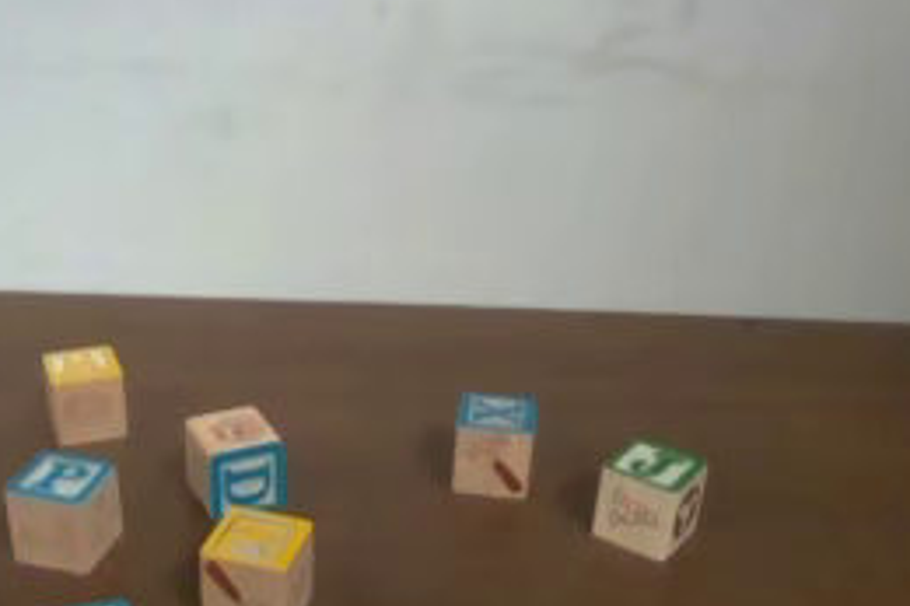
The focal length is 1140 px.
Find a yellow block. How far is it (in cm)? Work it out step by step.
Location: (260, 537)
Endpoints: (215, 531), (301, 545)
Size in the image = √((301 - 215)² + (545 - 531)²) = 87 px
Real size ≈ 2.9 cm
Distance = focal length × real size / size in the image = 1140 × 2.9 / 87 = 38.0 cm
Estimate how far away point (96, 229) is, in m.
0.62
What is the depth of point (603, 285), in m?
0.62
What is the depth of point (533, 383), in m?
0.55
